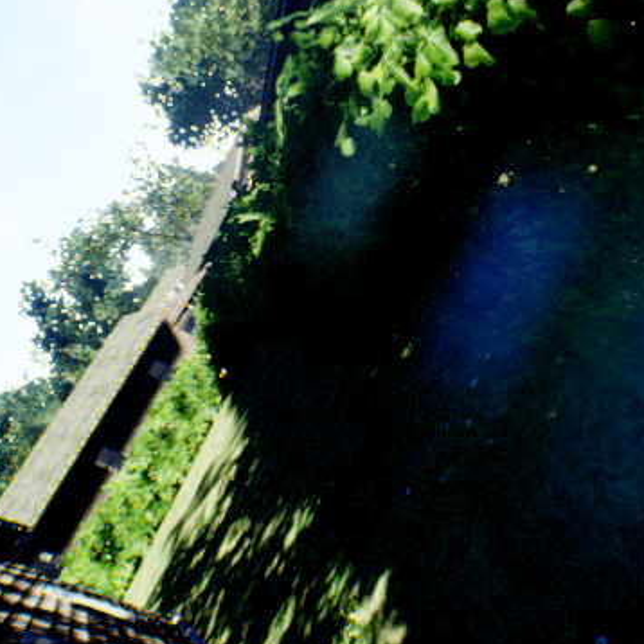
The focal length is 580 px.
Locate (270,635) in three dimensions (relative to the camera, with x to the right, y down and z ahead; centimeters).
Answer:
(-55, 390, 840)

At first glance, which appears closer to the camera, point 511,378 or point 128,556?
point 511,378

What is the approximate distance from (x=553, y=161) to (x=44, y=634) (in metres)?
7.38

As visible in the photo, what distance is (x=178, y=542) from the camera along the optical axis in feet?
62.3

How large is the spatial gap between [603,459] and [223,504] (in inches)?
504

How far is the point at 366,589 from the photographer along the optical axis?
6.43 metres

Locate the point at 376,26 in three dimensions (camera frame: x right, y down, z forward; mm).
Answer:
(154, -867, 1570)

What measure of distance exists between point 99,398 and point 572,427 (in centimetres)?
3350

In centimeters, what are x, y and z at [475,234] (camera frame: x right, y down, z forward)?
(103, -59, 372)

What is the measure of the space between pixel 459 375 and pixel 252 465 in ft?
29.8

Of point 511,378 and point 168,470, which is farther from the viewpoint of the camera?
point 168,470

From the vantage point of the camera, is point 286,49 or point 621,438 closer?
point 621,438

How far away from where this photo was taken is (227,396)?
26606mm

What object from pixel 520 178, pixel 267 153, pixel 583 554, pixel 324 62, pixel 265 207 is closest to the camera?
pixel 520 178

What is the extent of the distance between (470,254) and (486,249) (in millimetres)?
142

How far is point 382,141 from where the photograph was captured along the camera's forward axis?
10.2 feet

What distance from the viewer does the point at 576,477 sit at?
4.00 meters

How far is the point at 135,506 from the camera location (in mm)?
24088

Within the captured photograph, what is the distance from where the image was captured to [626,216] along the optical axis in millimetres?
2246

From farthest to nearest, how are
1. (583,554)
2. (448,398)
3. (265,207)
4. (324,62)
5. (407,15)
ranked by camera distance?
(448,398) > (265,207) > (583,554) > (324,62) > (407,15)

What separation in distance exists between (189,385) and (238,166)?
17208 mm

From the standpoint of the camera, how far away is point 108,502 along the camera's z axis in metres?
24.0

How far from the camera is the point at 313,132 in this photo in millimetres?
3024
